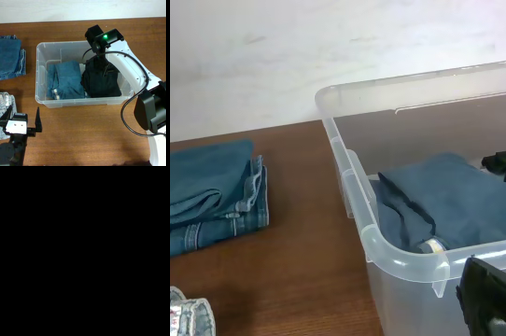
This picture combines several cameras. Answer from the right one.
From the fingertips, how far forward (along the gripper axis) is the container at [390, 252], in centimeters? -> Approx. 4.7 cm.
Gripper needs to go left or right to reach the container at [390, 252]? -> Right.
